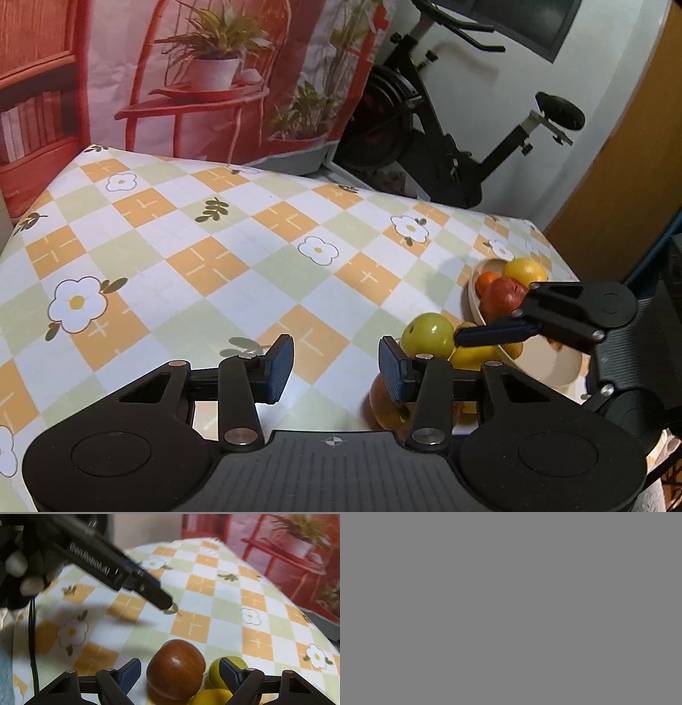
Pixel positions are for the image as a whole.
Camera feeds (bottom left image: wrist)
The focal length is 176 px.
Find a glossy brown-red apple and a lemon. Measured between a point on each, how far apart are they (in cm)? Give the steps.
Glossy brown-red apple: pixel (175, 670), depth: about 15.7 cm
Lemon: pixel (210, 698), depth: about 14.8 cm
Difference in the image plane: about 4.1 cm
Depth difference = 15.7 - 14.8 = 0.9 cm
Straight-line distance = sqrt(difference in the image plane^2 + depth difference^2) = sqrt(4.1^2 + 0.9^2) = 4.2 cm
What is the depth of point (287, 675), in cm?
7.8
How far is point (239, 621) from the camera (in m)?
0.284
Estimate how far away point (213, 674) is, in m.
0.183
